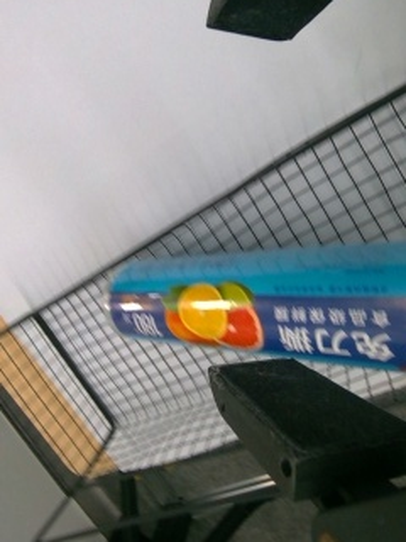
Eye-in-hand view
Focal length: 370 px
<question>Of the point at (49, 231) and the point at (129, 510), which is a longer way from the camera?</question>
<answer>point at (129, 510)</answer>
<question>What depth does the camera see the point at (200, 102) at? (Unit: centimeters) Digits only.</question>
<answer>23.9</answer>
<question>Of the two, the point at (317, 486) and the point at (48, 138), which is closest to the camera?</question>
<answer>point at (317, 486)</answer>
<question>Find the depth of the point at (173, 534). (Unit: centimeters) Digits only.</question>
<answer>142.5</answer>
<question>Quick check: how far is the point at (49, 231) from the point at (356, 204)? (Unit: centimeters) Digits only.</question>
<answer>24.6</answer>
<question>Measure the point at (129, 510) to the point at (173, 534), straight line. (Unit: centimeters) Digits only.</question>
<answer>21.9</answer>
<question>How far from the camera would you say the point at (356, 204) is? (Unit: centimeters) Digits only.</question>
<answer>23.6</answer>
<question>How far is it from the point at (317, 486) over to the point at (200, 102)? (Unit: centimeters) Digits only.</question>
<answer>23.2</answer>
